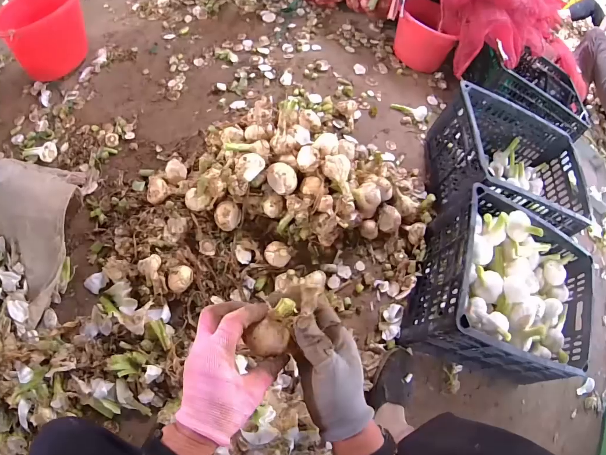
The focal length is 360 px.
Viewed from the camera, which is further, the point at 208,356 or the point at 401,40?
the point at 401,40

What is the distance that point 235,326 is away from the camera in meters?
0.305

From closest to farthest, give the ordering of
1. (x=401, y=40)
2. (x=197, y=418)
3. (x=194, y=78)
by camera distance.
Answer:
1. (x=197, y=418)
2. (x=194, y=78)
3. (x=401, y=40)

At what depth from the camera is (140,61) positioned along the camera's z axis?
37.29 inches

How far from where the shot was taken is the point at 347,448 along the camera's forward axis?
303 mm

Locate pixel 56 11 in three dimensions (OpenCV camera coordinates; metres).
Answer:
(-0.624, -0.586, 0.651)

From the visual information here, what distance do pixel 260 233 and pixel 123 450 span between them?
0.539 meters

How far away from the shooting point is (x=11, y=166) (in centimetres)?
65.2

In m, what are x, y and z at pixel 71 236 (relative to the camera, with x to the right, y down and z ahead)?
(-0.520, 0.022, 0.689)

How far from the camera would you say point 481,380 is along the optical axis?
29.52 inches

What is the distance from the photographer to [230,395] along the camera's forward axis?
27.8 cm

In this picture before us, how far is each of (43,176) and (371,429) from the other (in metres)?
0.808

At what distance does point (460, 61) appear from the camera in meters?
0.982

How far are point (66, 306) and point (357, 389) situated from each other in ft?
2.108

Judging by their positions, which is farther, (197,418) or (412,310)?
(412,310)

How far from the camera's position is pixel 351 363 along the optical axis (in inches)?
12.64

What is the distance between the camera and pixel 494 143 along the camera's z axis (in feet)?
3.150

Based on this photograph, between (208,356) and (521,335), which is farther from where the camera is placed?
(521,335)

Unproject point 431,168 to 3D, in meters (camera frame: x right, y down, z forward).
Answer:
(0.360, -0.159, 0.940)

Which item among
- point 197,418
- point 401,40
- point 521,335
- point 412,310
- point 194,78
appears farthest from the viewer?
point 401,40

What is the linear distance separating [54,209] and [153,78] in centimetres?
52.3

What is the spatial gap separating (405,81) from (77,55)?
1071 millimetres

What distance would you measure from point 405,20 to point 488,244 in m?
0.778
